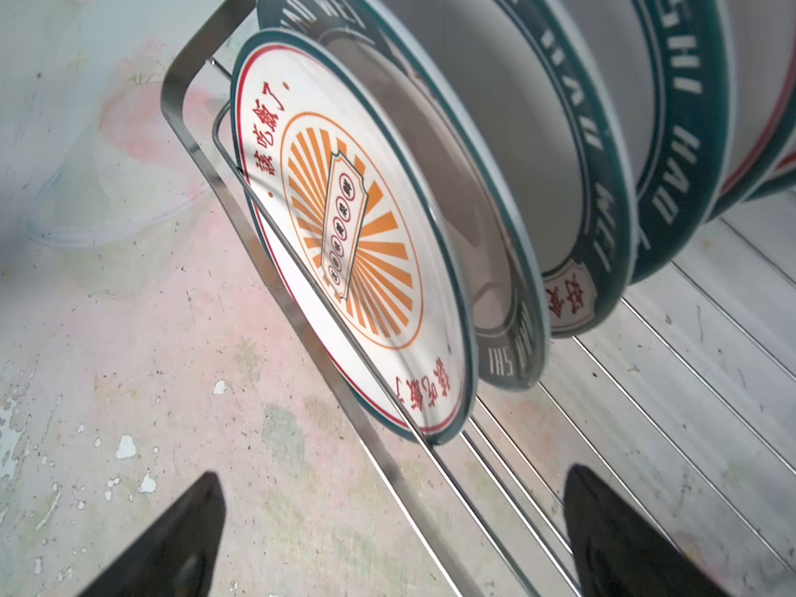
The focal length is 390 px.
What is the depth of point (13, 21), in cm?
45.9
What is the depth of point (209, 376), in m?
0.306
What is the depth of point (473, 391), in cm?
12.6
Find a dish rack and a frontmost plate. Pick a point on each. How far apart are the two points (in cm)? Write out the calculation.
Dish rack: at (743, 401), depth ≈ 20.5 cm
Frontmost plate: at (324, 156), depth ≈ 16.5 cm
Offset in the image plane ≈ 24.0 cm
Depth offset = 20.5 - 16.5 = 4.0 cm
Total distance = √(offset in the image plane² + depth offset²) = √(24.0² + 4.0²) = 24.3 cm
